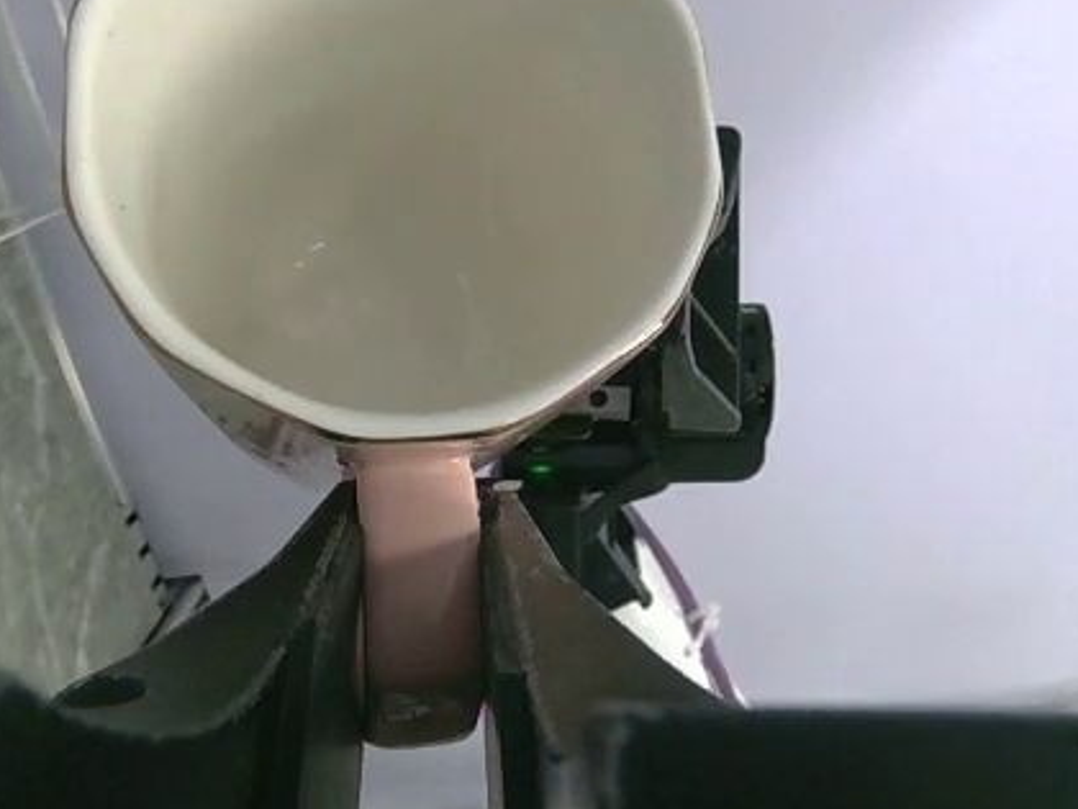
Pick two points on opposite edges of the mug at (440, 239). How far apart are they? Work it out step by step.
Actual size ≈ 7.5 cm
Opposite edges: (184, 387), (707, 86)
Size in the image = √((707 − 184)² + (387 − 86)²) = 603 px
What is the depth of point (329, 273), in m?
0.157
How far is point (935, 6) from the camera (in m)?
0.641
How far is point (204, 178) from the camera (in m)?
0.139
